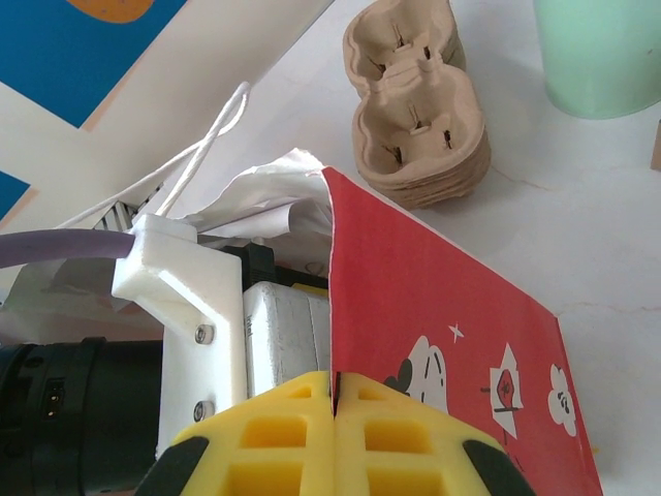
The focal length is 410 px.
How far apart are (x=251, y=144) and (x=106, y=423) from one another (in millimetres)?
506

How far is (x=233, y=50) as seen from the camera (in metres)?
0.683

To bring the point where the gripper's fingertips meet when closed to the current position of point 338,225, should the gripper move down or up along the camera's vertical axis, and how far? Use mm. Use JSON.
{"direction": "up", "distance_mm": 39}

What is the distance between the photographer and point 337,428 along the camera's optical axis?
2.64 inches

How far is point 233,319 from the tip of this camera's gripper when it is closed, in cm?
3.2

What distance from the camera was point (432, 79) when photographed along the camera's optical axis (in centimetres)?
34.7

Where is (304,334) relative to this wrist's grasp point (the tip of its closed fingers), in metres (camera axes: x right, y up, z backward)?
(-0.008, 0.011, -0.014)

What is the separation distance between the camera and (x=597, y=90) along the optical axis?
321mm

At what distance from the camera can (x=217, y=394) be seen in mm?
101

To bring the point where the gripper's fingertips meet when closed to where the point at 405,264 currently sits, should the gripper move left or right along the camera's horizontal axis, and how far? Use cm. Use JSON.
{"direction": "right", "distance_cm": 2.2}

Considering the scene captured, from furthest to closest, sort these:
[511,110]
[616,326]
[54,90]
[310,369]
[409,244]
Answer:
[54,90] → [511,110] → [616,326] → [409,244] → [310,369]

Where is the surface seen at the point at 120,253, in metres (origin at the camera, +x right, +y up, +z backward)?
(-0.054, -0.001, -0.104)

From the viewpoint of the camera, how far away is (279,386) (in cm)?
8.2

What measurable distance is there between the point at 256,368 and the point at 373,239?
47 millimetres

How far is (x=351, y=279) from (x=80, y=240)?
6.7 centimetres

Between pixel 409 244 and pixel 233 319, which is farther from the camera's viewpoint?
pixel 409 244

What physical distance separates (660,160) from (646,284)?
0.307 ft

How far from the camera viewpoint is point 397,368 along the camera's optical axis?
11.0cm

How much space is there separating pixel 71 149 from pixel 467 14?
2.013 ft

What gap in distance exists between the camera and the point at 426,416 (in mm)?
71

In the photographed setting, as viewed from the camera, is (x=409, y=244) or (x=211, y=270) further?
(x=409, y=244)

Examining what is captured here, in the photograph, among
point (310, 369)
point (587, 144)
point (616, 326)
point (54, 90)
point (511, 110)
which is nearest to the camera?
point (310, 369)

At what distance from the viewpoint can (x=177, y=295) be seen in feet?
0.355

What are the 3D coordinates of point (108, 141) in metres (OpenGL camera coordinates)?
(-0.365, 0.178, -0.670)

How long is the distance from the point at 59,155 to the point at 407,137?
57.4 centimetres

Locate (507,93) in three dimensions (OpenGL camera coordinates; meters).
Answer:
(0.179, 0.154, -0.403)

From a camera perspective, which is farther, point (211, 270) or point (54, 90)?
point (54, 90)
